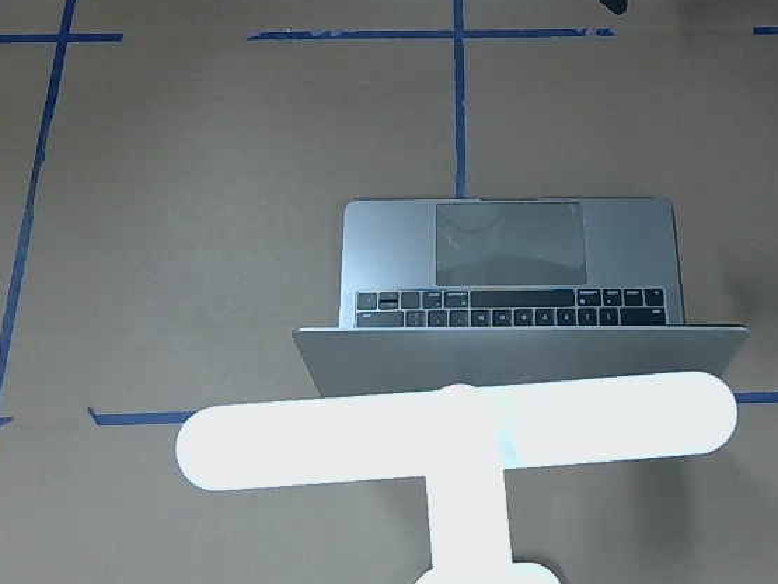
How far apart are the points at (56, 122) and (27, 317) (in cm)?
20.3
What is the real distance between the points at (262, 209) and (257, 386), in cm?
17.4
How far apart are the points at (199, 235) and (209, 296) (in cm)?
6.4
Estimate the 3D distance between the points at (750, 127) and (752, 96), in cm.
3.5
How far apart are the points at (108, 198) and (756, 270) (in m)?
0.607
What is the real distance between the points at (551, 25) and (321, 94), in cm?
24.8
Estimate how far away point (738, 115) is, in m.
0.971
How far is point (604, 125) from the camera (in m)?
0.963
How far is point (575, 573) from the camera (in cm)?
78.2
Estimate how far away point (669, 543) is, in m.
0.793
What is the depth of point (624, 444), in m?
0.479
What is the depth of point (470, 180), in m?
0.926
